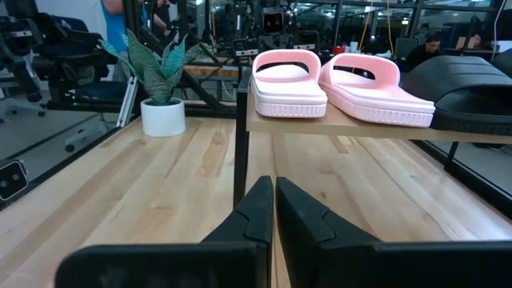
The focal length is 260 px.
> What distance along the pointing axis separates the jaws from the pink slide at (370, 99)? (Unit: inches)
6.4 in
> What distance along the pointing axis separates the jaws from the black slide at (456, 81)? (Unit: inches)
7.2 in
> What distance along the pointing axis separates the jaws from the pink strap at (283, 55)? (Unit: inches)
11.5 in
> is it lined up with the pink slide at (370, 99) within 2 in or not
no
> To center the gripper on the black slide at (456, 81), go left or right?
right
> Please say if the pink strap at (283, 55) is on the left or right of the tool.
right
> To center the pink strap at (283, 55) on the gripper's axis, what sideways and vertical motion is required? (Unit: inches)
1.2 in right, 1.7 in up
